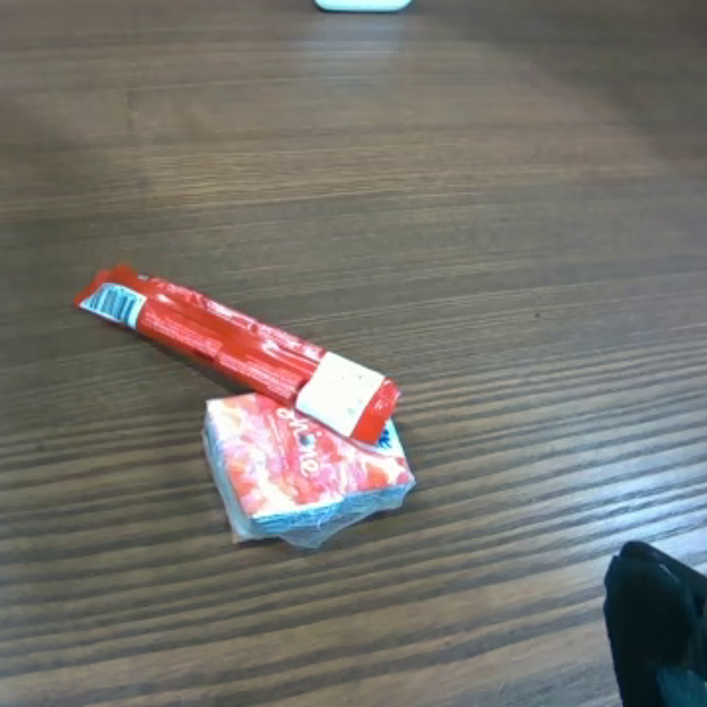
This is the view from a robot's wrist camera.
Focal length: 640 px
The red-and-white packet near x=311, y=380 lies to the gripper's right.
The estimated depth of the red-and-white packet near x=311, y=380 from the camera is 0.251 m.
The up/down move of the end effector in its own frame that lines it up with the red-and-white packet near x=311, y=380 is 0.047 m down.
